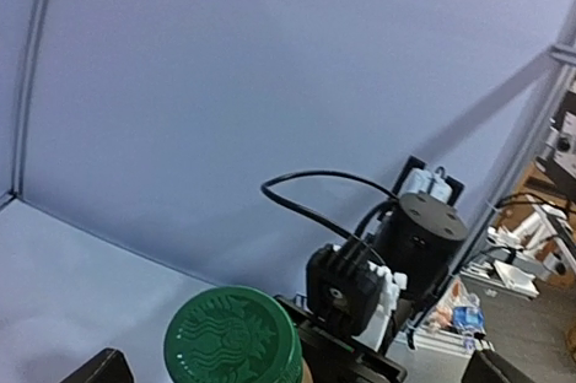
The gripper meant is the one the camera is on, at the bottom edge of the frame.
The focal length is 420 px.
measured fingertip distance to the small green cap at (233,362) = 2 centimetres
